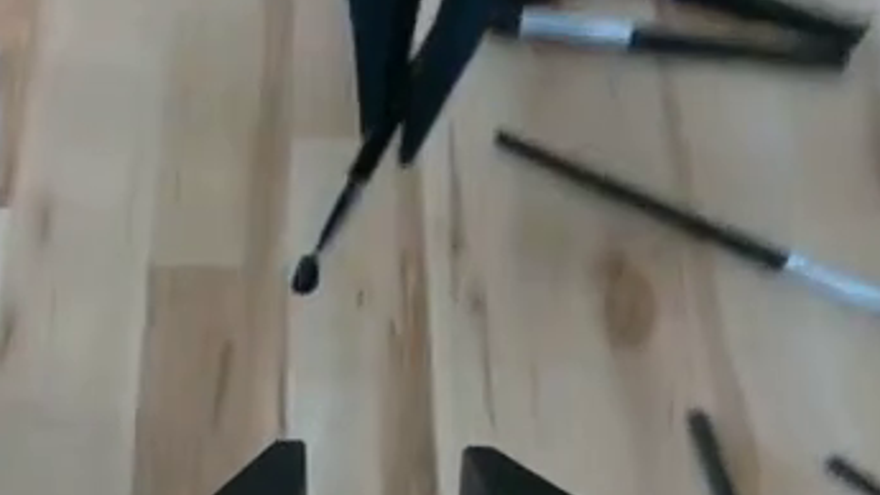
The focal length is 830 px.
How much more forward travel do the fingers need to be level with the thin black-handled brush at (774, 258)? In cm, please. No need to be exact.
around 17 centimeters
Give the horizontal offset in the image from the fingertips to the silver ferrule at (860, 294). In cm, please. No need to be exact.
right by 16 centimeters
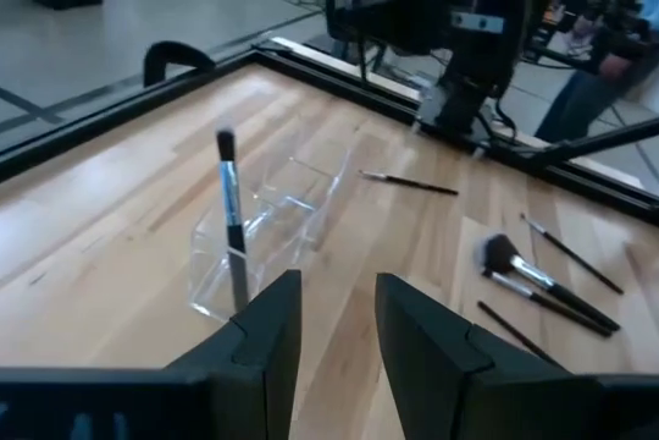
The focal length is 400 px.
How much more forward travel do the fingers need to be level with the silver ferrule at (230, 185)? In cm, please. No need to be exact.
around 18 centimeters
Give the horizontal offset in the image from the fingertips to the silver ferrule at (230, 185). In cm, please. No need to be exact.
left by 7 centimeters
